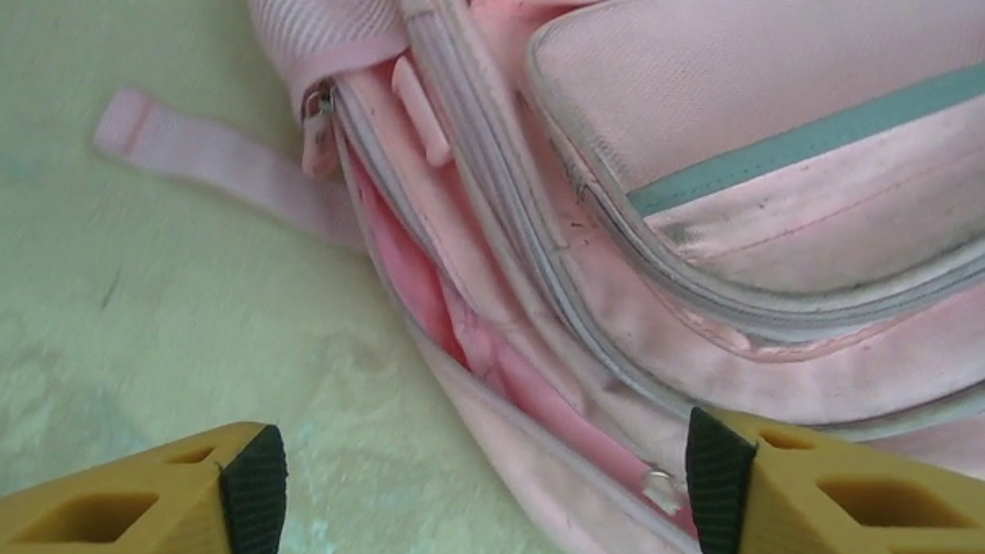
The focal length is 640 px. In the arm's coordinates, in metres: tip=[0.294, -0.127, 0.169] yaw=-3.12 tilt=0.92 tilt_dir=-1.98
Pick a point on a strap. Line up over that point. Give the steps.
Strap: pixel (160, 141)
Where the gripper would land: (276, 451)
Error right in the picture ≈ -0.055 m
Error up in the picture ≈ 0.108 m
Picture right, in the arm's axes = (cos(yaw), sin(yaw)) = (cos(-3.12), sin(-3.12)) = (-1.000, -0.022)
Picture up, in the arm's axes = (-sin(yaw), cos(yaw)) = (0.022, -1.000)
Move = error right * picture right + error up * picture up = -0.055 * (-1.000, -0.022) + 0.108 * (0.022, -1.000) = (0.057, -0.107) m
Goal = tip + move = (0.294, -0.127) + (0.057, -0.107) = (0.351, -0.234) m
Length of the move = sqrt(0.057^2 + (-0.107)^2) = 0.121 m
Lined up already (within 0.02 m)? 0.121 >= 0.02, so no
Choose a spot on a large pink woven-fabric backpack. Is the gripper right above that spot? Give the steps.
Large pink woven-fabric backpack: pixel (730, 223)
Where the gripper would land: (276, 451)
Error right in the picture ≈ 0.095 m
Error up in the picture ≈ 0.062 m
Picture right, in the arm's axes = (cos(yaw), sin(yaw)) = (cos(-3.12), sin(-3.12)) = (-1.000, -0.022)
Picture up, in the arm's axes = (-sin(yaw), cos(yaw)) = (0.022, -1.000)
Move = error right * picture right + error up * picture up = 0.095 * (-1.000, -0.022) + 0.062 * (0.022, -1.000) = (-0.094, -0.064) m
Goal = tip + move = (0.294, -0.127) + (-0.094, -0.064) = (0.200, -0.191) m
Length of the move = sqrt((-0.094)^2 + (-0.064)^2) = 0.114 m
Lined up (within 0.02 m)? 0.114 >= 0.02, so no
